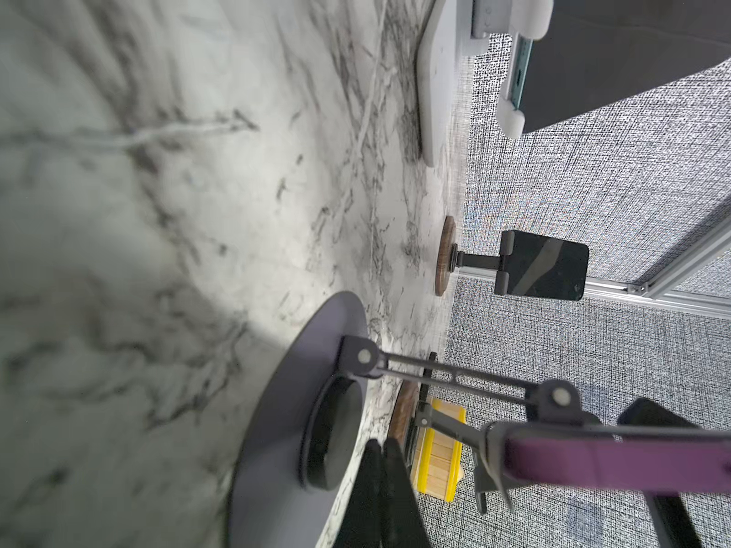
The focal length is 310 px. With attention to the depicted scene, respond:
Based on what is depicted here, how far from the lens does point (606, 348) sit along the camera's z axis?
726 mm

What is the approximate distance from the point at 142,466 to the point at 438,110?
18.1 cm

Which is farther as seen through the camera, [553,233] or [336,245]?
[553,233]

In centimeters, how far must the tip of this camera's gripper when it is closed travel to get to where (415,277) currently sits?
14.5

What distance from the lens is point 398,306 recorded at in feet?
0.61

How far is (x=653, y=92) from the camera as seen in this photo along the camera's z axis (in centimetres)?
41.3

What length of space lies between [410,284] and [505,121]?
0.348 ft

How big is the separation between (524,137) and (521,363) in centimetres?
50.0

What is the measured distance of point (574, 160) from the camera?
52.9cm

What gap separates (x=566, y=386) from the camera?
0.261 ft

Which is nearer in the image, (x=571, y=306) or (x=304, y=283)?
(x=304, y=283)

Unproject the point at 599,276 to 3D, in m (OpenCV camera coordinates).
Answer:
(0.602, 0.007, 0.768)

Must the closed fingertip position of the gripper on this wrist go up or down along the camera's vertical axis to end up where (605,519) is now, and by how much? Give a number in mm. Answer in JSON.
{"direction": "down", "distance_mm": 409}

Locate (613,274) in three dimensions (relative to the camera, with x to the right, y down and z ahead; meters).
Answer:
(0.618, 0.001, 0.743)

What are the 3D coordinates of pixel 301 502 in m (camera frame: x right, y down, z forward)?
(-0.019, 0.064, 0.091)

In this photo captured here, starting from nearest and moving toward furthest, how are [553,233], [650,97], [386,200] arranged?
[386,200]
[650,97]
[553,233]

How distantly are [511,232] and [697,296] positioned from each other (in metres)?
0.75

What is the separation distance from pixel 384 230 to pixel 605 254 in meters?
0.79

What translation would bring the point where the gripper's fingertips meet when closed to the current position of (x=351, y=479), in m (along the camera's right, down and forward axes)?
(-0.010, 0.035, 0.043)

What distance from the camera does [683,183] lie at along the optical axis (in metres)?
0.50

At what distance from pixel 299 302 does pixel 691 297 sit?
1025 mm

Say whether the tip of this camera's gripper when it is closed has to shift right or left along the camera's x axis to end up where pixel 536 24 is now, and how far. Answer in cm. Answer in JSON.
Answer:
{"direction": "right", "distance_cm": 7.4}

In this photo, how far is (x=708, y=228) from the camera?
0.56 meters

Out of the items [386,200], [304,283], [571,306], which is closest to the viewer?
[304,283]

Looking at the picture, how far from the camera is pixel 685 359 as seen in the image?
684 mm

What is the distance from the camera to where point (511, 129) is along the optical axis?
0.562 feet

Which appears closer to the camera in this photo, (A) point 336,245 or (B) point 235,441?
(B) point 235,441
